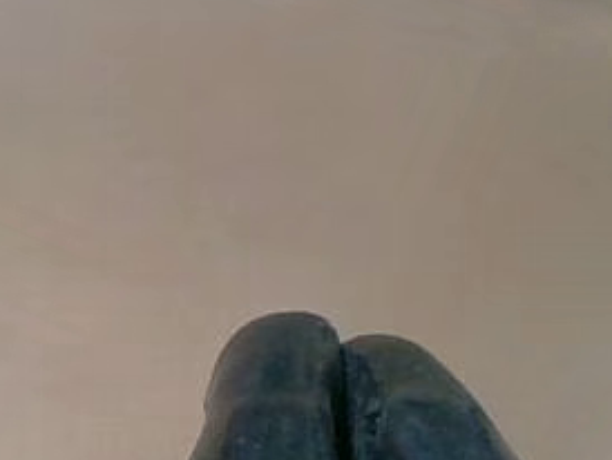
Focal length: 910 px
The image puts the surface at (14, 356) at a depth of forty centimetres.
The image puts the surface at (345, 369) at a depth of nine centimetres.
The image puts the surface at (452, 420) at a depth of seven centimetres.
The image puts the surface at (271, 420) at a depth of seven centimetres.
